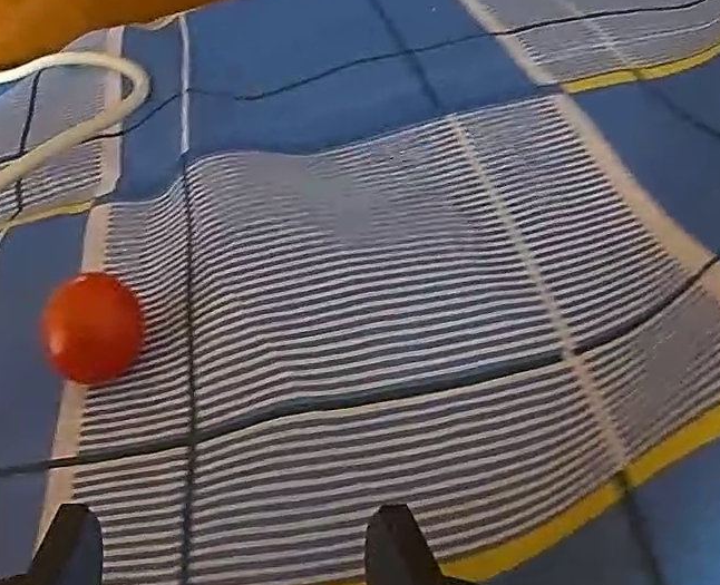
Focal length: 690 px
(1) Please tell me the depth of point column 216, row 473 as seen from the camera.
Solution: 6.0 inches
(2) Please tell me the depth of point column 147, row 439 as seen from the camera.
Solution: 6.4 inches
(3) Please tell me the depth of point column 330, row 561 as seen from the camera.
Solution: 5.3 inches
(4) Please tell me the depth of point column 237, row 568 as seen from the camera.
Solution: 5.3 inches
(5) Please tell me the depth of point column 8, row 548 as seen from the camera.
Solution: 5.7 inches
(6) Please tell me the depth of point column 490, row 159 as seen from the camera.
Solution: 8.4 inches
